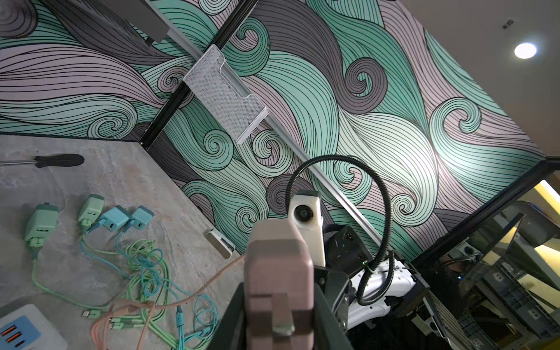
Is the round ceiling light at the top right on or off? On
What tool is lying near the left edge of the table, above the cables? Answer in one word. Screwdriver
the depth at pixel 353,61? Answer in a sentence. The distance from the camera to pixel 353,61 comes out to 656 millimetres.
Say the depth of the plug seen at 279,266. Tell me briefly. The depth at the plug seen at 279,266 is 74 millimetres.
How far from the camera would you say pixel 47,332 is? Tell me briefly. The picture puts pixel 47,332 at a depth of 252 millimetres.
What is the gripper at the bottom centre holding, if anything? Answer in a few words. A pink plug-like block
